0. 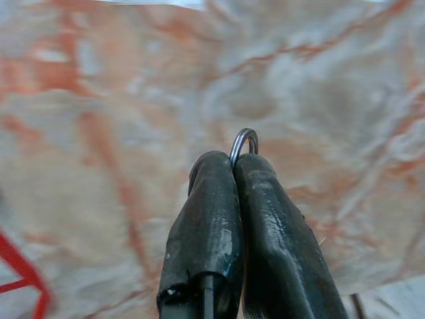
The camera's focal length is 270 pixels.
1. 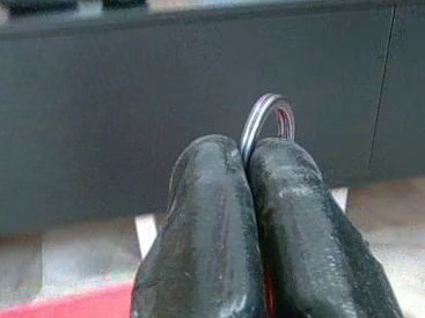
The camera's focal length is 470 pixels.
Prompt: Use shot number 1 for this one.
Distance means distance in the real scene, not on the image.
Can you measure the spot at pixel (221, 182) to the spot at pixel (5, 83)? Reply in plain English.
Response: The Euclidean distance from the spot at pixel (221, 182) to the spot at pixel (5, 83) measures 66.3 centimeters.

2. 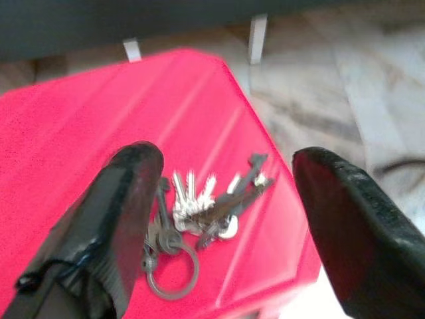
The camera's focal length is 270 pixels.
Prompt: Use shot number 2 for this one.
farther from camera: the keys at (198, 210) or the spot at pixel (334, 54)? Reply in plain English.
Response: Of the keys at (198, 210) and the spot at pixel (334, 54), the one sitting further away is the spot at pixel (334, 54).

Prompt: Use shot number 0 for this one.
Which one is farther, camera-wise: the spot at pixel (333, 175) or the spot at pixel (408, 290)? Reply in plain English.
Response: Between the spot at pixel (333, 175) and the spot at pixel (408, 290), the more distant from the lens is the spot at pixel (408, 290).

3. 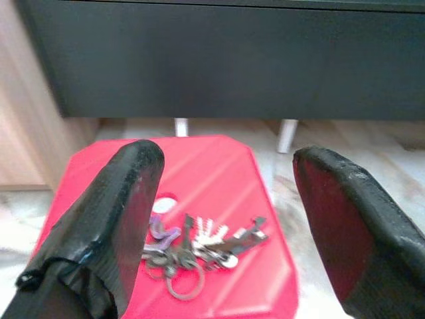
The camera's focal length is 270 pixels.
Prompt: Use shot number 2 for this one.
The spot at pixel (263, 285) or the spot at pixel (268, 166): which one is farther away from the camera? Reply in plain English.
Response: For the spot at pixel (263, 285) versus the spot at pixel (268, 166), the deeper object is the spot at pixel (268, 166).

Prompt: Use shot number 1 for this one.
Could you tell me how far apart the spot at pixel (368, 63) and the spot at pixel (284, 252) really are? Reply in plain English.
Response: The real-world distance between the spot at pixel (368, 63) and the spot at pixel (284, 252) is approximately 73.6 centimeters.

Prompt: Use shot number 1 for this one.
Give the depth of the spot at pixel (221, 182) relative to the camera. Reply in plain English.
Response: As far as I can tell, the spot at pixel (221, 182) is 7.0 centimeters from the camera.

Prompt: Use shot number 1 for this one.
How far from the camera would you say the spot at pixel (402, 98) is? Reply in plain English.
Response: The distance between the lens and the spot at pixel (402, 98) is 77.8 centimeters.

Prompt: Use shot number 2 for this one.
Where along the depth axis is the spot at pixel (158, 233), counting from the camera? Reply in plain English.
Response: In camera coordinates, the spot at pixel (158, 233) has a depth of 19.0 centimeters.

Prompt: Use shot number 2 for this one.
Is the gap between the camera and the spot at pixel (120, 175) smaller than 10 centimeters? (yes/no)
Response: yes

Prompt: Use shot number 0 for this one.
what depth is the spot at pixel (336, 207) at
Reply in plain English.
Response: The range from the camera to the spot at pixel (336, 207) is 46.8 centimeters.

